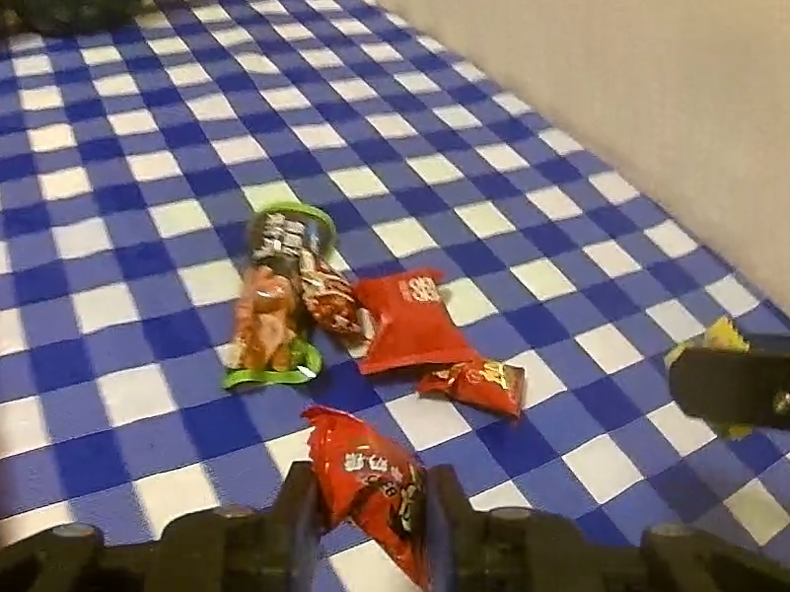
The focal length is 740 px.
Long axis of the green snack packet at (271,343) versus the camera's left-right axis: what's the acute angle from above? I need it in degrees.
89

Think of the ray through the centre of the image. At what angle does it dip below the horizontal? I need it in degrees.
41

